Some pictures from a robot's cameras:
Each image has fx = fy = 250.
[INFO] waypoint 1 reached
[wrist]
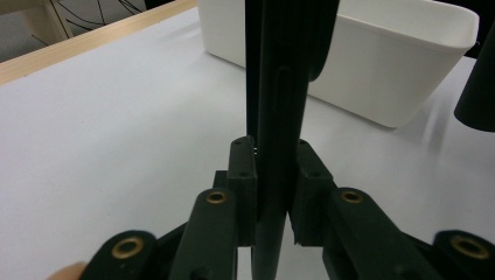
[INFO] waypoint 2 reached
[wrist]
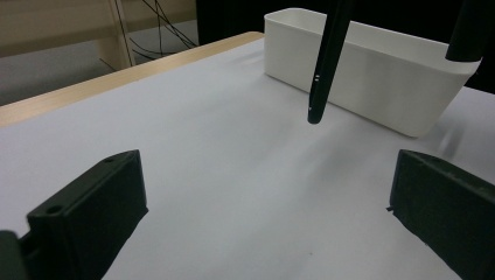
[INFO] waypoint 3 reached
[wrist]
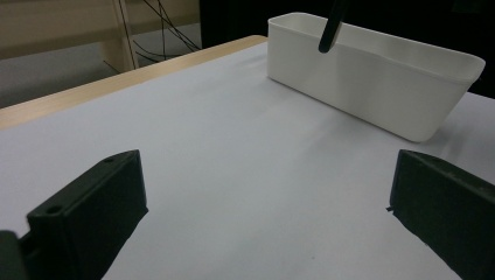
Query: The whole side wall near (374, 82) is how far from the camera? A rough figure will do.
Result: 32 centimeters
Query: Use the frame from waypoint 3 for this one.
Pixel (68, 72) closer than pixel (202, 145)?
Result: no
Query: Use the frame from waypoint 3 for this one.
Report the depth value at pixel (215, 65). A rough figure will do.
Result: 48 centimeters
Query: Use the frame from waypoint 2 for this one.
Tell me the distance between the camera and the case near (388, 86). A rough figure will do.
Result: 31 centimeters
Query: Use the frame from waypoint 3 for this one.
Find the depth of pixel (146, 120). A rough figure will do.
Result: 34 centimeters
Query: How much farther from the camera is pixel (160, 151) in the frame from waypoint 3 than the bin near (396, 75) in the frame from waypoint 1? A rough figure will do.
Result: 7 centimeters
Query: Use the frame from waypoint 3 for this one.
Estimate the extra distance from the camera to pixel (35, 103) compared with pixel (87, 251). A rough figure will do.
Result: 32 centimeters
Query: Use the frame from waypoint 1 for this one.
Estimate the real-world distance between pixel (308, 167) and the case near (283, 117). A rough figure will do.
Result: 2 centimeters
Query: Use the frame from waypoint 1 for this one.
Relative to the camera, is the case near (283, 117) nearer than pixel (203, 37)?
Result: yes
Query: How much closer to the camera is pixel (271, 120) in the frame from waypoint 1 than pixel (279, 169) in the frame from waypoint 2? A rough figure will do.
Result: 21 centimeters
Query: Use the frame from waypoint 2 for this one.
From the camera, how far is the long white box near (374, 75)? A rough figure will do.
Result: 32 centimeters
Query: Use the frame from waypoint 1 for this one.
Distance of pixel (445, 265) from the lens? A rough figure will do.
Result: 5 centimeters
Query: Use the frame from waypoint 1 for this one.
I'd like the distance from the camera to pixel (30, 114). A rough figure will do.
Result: 25 centimeters
